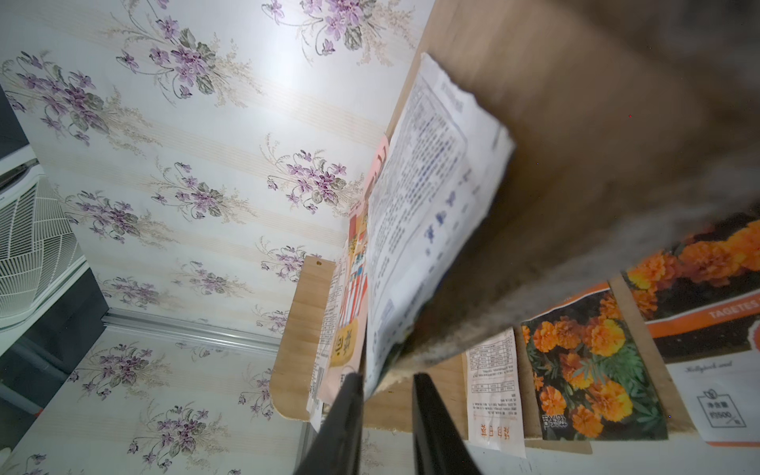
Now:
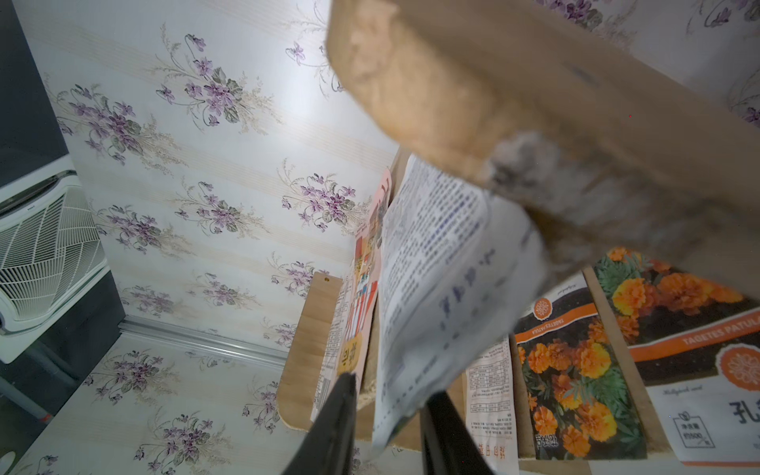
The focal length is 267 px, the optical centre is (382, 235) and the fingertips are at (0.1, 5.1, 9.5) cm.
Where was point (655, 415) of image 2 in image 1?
[677, 393]
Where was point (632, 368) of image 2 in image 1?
[649, 344]
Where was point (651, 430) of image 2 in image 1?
[671, 409]
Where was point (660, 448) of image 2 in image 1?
[682, 428]
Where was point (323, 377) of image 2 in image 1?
[318, 366]
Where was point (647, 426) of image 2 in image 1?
[667, 404]
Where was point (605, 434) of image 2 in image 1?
[619, 414]
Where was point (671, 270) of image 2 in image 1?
[695, 238]
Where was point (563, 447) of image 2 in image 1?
[573, 428]
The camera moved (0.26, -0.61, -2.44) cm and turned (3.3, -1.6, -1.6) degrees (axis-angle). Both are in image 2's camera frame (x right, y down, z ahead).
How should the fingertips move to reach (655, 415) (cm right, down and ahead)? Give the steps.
In image 1: (677, 393)
Lens distortion: small
Corrected for the turn = (677, 393) rotated by (-3.3, 1.6, 1.6) degrees = (701, 429)
Shift in x = 701 − 655 = 46 px
Pixels from centre = 701 − 382 = 319 px
Depth = (focal length × move right − pixels from centre × move ahead) ÷ shift = (267 × 0.26 − 319 × (-2.44)) ÷ 46 = (69.42 − (-778.36)) ÷ 46 = 847.78 ÷ 46 = 18.4 cm
Right of the camera ≈ 18.9 cm
Down from the camera ≈ 11.6 cm
Offset = (right, down, depth) − fingertips = (18.9, 11.6, 18.4) − (0.1, 5.1, 9.5) = (18.8, 6.5, 8.9) cm
Between the fingers? no
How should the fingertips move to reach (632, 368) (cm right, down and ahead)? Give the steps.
In image 1: (649, 344)
Lens distortion: small
Corrected for the turn = (649, 344) rotated by (-3.3, 1.6, 1.6) degrees = (668, 374)
Shift in x = 668 − 632 = 36 px
Pixels from centre = 668 − 382 = 286 px
Depth = (focal length × move right − pixels from centre × move ahead) ÷ shift = (267 × 0.26 − 286 × (-2.44)) ÷ 36 = (69.42 − (-697.84)) ÷ 36 = 767.26 ÷ 36 = 21.3 cm
Right of the camera ≈ 20.0 cm
Down from the camera ≈ 9.9 cm
Offset = (right, down, depth) − fingertips = (20.0, 9.9, 21.3) − (0.1, 5.1, 9.5) = (19.9, 4.8, 11.8) cm
Between the fingers? no
